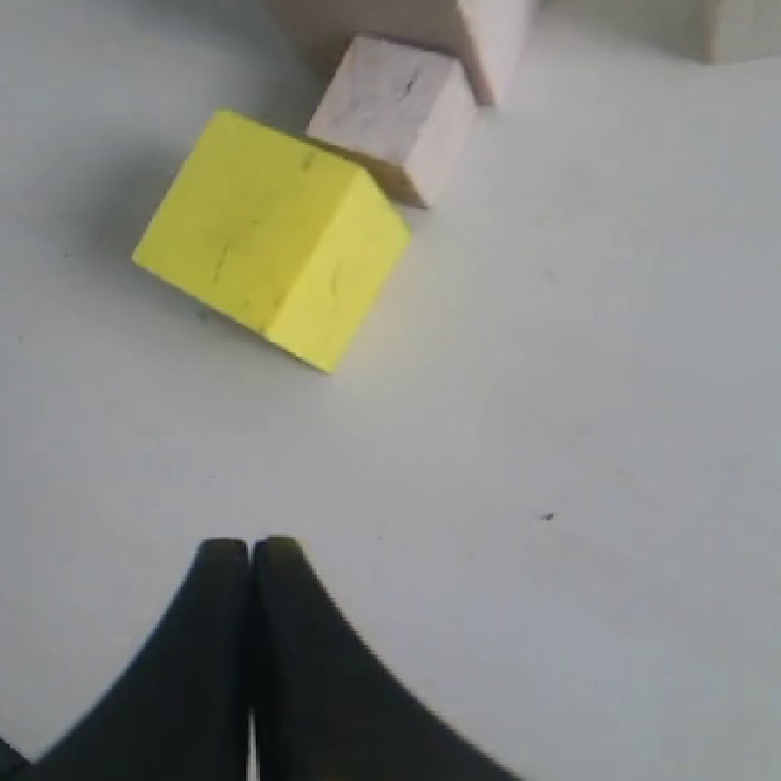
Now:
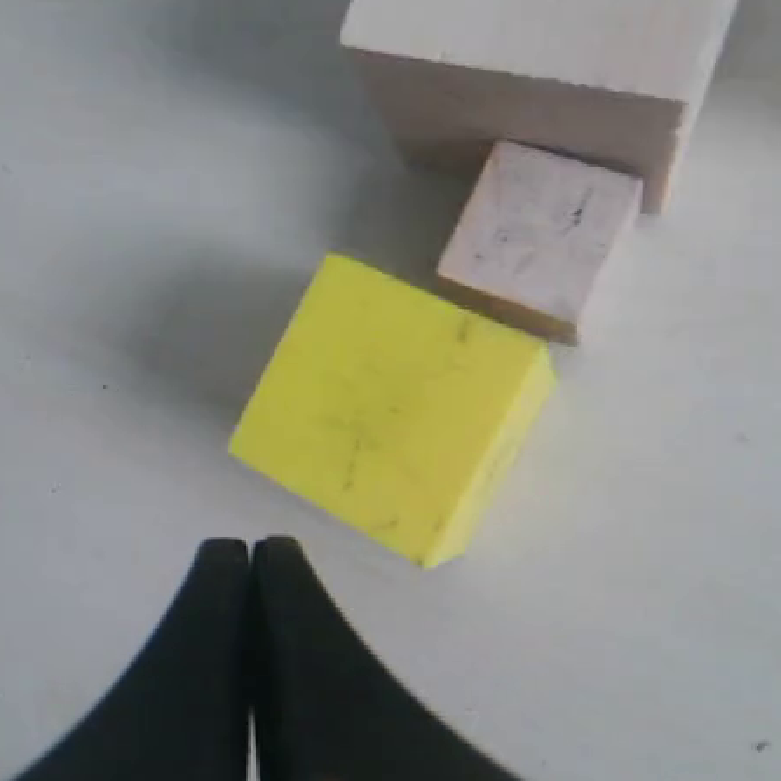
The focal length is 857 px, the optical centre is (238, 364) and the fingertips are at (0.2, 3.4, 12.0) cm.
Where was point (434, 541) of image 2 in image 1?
[274, 314]
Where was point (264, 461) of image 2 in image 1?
[157, 264]
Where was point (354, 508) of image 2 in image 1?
[220, 294]
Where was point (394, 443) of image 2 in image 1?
[252, 245]
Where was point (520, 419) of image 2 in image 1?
[360, 245]
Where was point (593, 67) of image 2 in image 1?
out of view
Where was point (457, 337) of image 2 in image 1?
[302, 166]
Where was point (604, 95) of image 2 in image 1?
out of view
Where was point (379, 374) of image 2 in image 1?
[245, 195]
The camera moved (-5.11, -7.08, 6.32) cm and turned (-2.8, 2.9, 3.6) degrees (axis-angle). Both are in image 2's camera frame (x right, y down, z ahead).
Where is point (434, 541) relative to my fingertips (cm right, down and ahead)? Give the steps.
In image 1: (274, 314)
Lens distortion: small
Corrected for the turn = (274, 314) rotated by (2.8, -2.9, -3.6) degrees = (226, 271)
Parallax in y = 271 − 541 = -270 px
Pixels from centre = 271 − 364 = -93 px
Depth = (focal length × move down − pixels from centre × move ahead) ÷ parallax = (857 × (-7.08) − (-93) × 6.32) ÷ (-270) = (-6067.56 − (-587.76)) ÷ (-270) = -5479.8 ÷ (-270) = 20.3 cm
Right of the camera = (x − centre x) × depth ÷ focal length = (434 − 238) × 20.3 ÷ 857 = 4.6 cm
Down from the camera = (y − centre y) × depth ÷ focal length = (541 − 364) × 20.3 ÷ 857 = 4.2 cm
From the fingertips = (right, down, depth) − fingertips = (4.6, 4.2, 20.3) − (0.2, 3.4, 12.0) = (4.4, 0.8, 8.3) cm
If I closed now, would that point be between the fingertips? no
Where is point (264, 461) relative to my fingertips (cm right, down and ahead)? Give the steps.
In image 1: (157, 264)
Lens distortion: small
Corrected for the turn = (157, 264) rotated by (2.8, -2.9, -3.6) degrees = (105, 227)
Parallax in y = 227 − 461 = -234 px
Pixels from centre = 227 − 364 = -137 px
Depth = (focal length × move down − pixels from centre × move ahead) ÷ parallax = (857 × (-7.08) − (-137) × 6.32) ÷ (-234) = (-6067.56 − (-865.84)) ÷ (-234) = -5201.72 ÷ (-234) = 22.2 cm
Right of the camera = (x − centre x) × depth ÷ focal length = (264 − 238) × 22.2 ÷ 857 = 0.7 cm
Down from the camera = (y − centre y) × depth ÷ focal length = (461 − 364) × 22.2 ÷ 857 = 2.5 cm
From the fingertips = (right, down, depth) − fingertips = (0.7, 2.5, 22.2) − (0.2, 3.4, 12.0) = (0.5, -0.9, 10.2) cm
If I closed now, would that point be between the fingertips? no
